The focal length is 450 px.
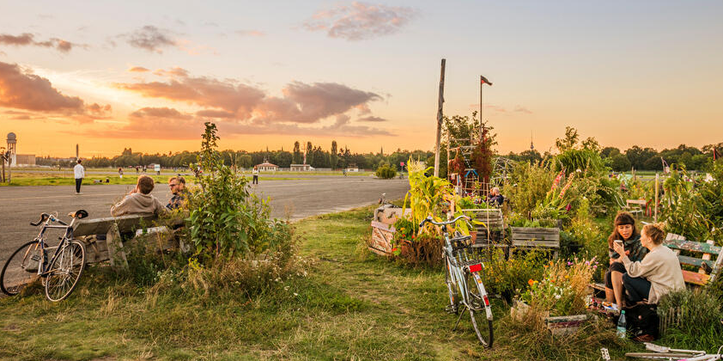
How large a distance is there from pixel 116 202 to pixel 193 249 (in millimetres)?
1670

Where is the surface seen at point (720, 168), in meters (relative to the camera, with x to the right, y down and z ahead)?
(5.55, -0.19, 6.82)

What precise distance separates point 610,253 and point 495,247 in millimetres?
2364

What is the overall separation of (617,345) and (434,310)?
2.14 metres

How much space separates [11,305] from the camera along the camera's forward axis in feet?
19.4

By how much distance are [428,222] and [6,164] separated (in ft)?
152

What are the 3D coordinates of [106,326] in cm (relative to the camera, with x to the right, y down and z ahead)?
(-286, 164, 518)

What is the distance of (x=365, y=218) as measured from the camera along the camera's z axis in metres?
15.9

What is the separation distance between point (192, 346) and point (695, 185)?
8.40 meters

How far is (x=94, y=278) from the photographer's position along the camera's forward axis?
21.9ft

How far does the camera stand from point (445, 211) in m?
8.77

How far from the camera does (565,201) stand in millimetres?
11484

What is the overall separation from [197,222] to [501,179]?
713 inches

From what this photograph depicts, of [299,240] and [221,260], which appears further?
[299,240]

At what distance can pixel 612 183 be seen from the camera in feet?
61.8

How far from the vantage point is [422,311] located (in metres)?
5.92

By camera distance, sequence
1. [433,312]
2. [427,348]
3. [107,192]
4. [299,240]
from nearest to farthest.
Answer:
[427,348], [433,312], [299,240], [107,192]

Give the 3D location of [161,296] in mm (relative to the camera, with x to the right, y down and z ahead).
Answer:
(-2616, 1530, 6038)

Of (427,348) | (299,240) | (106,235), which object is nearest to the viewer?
(427,348)

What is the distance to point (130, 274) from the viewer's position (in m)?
6.69

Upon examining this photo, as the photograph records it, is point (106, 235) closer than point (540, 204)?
Yes

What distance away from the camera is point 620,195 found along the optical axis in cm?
1824
